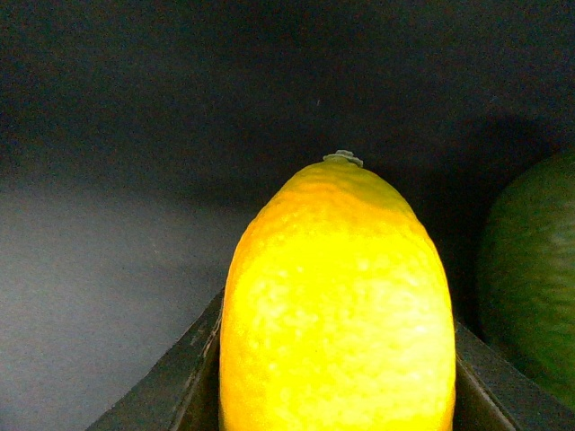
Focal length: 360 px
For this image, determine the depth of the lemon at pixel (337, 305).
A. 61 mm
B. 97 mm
A

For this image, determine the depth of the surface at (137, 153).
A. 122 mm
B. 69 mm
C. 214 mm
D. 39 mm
A

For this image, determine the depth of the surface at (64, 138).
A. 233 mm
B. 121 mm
B

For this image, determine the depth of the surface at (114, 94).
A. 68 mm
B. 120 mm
B

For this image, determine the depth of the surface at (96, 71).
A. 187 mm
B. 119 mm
B

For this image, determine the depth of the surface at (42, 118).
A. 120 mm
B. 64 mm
A

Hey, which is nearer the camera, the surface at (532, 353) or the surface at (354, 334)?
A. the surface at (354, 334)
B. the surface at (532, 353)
A

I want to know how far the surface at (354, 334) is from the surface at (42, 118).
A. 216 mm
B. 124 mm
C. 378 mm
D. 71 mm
B

